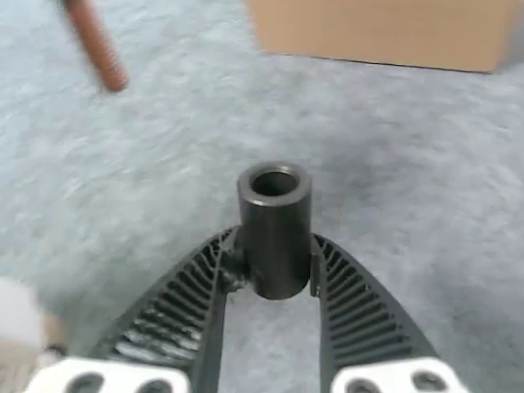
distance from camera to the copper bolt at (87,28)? 135 millimetres.
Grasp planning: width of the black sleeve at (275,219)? 20 millimetres.
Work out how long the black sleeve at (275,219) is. 42 millimetres.
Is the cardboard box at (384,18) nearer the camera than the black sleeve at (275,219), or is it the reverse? The black sleeve.
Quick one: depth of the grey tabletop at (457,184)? 261 millimetres.
